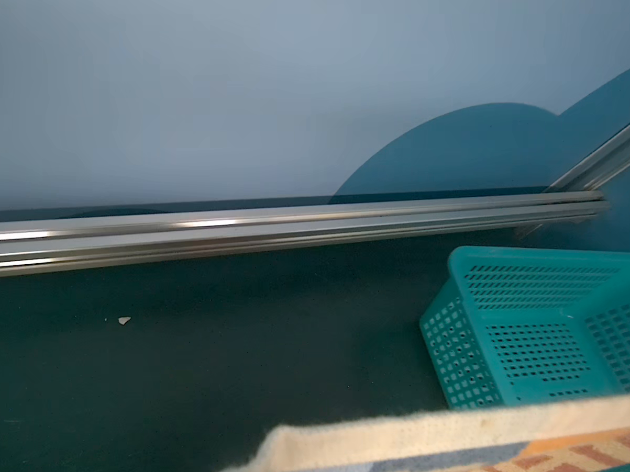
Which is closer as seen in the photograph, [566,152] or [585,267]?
[585,267]

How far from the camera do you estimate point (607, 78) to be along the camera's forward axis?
1.464ft

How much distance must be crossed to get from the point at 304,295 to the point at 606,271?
15.09 inches

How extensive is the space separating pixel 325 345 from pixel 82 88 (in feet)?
1.054

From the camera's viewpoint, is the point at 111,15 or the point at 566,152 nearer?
the point at 111,15

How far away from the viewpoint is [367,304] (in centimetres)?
45.3

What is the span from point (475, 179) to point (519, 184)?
0.097 meters

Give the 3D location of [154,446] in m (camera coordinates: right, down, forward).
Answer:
(-0.139, 0.172, 0.269)

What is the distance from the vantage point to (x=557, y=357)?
53.5cm

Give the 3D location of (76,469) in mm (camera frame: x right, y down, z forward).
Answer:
(-192, 177, 235)

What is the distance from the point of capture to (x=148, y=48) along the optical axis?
0.224 metres

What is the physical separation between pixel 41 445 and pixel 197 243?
0.209 meters

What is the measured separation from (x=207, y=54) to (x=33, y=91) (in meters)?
0.119

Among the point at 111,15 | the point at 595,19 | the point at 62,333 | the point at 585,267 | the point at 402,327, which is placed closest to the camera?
the point at 111,15

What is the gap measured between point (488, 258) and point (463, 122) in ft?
0.449

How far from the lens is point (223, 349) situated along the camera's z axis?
34.3 cm

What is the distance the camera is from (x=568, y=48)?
1.269 feet

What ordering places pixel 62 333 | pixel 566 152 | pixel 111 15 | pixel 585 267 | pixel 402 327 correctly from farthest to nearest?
1. pixel 566 152
2. pixel 585 267
3. pixel 402 327
4. pixel 62 333
5. pixel 111 15

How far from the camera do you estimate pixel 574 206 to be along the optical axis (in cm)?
58.3

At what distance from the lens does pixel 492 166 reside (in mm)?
515

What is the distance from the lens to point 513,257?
44.6cm

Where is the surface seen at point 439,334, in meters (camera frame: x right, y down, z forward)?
(0.134, 0.106, 0.424)

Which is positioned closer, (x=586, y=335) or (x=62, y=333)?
(x=62, y=333)
